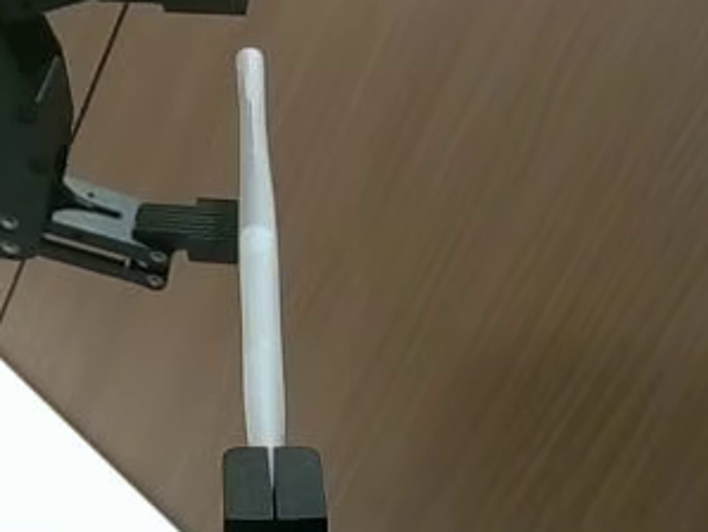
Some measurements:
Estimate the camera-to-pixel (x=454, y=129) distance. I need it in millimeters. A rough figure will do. 643
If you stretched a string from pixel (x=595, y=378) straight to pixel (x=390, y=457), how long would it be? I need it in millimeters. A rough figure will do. 145
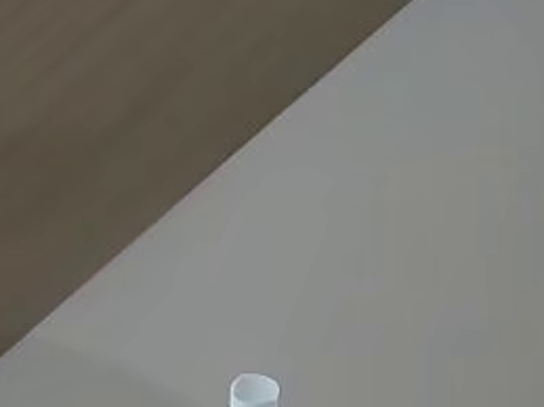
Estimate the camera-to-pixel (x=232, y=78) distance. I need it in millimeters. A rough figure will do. 672
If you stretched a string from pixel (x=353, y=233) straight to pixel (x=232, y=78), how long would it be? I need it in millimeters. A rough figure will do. 180
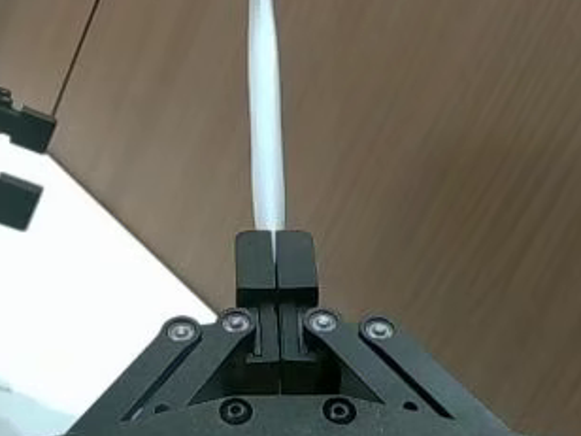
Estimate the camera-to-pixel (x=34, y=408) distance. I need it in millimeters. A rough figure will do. 475
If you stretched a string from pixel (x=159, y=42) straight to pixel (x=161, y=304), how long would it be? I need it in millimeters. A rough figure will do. 313
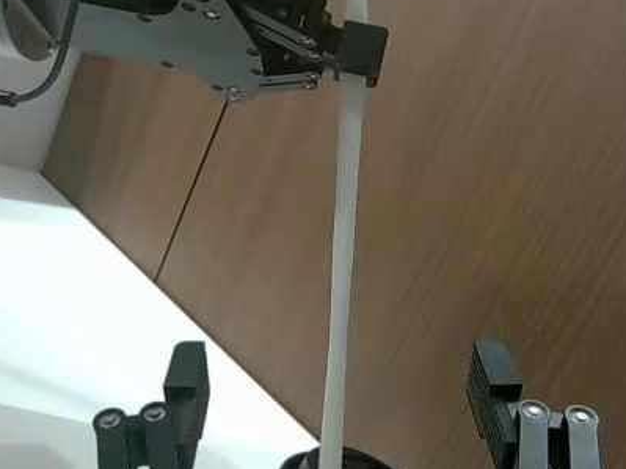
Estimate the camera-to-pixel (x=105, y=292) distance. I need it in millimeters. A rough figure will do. 830
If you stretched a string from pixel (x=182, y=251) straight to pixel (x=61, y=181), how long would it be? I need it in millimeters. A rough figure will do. 533
